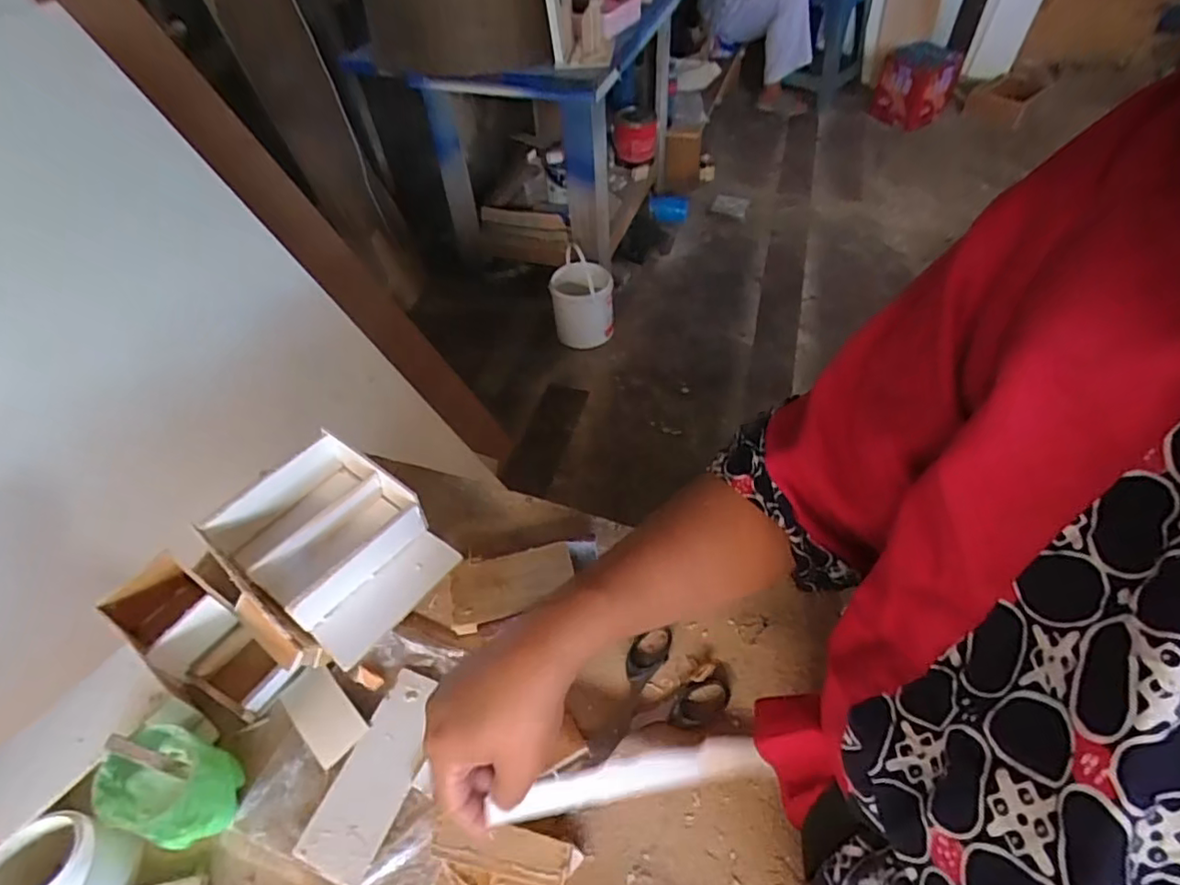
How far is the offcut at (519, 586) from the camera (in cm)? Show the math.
Opposite edges: (451, 598), (575, 571)
Actual size ≈ 10.7 cm
Size in pixels = √((575 - 451)² + (598 - 571)²) = 127 px
Focal length ≈ 620 px
Distance from the camera = focal length × actual size / size in pixels = 620 × 10.7 / 127 = 52.2 cm
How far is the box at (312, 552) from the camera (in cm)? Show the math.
Opposite edges: (270, 473), (394, 627)
Actual size ≈ 16.1 cm
Size in pixels = √((394 - 270)² + (627 - 473)²) = 198 px
Distance from the camera = focal length × actual size / size in pixels = 620 × 16.1 / 198 = 50.4 cm
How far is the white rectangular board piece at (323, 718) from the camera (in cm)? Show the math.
Opposite edges: (296, 677), (348, 752)
Actual size ≈ 6.8 cm
Size in pixels = √((348 - 296)² + (752 - 677)²) = 91 px
Distance from the camera = focal length × actual size / size in pixels = 620 × 6.8 / 91 = 46.3 cm
